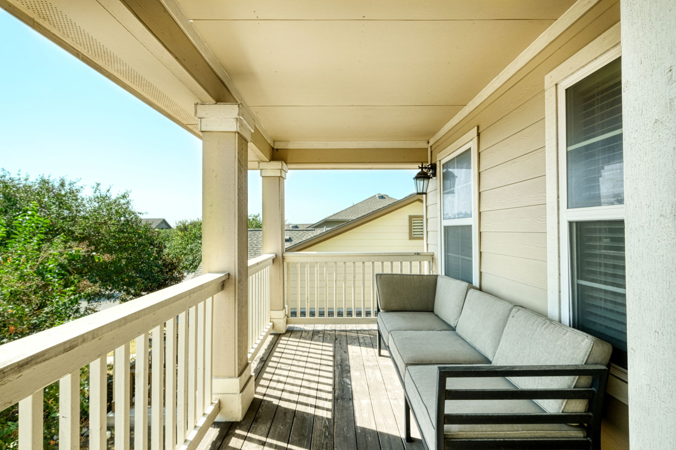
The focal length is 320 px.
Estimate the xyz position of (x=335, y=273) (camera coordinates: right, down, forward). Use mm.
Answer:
(-29, 644, 4340)

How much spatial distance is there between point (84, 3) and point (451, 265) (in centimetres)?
347

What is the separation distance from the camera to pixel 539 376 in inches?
54.6

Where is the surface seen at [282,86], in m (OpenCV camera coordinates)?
(-0.43, -1.08, 2.53)

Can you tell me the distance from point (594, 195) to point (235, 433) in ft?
8.01

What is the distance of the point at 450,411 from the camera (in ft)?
4.81

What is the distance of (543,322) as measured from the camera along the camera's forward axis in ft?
5.30

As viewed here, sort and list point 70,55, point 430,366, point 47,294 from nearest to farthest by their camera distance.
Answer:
point 70,55, point 430,366, point 47,294

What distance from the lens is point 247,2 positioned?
5.12 feet

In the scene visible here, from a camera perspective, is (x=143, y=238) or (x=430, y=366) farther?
(x=143, y=238)

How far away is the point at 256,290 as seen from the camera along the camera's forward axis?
3475 mm

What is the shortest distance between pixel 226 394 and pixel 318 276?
2252mm

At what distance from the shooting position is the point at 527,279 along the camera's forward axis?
2.10 metres

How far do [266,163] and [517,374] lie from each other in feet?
11.7

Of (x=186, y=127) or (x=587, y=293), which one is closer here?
(x=587, y=293)

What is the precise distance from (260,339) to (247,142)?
214cm

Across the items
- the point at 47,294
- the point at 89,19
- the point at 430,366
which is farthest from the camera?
the point at 47,294

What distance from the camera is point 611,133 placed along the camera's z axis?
1.45 meters

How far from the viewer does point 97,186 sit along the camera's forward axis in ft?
30.2

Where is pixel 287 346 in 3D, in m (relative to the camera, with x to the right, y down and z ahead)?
(-0.56, 1.36, 3.65)

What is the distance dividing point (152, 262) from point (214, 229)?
874 cm

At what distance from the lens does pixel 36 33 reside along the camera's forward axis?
1.29 meters

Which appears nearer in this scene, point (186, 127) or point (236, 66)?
point (236, 66)
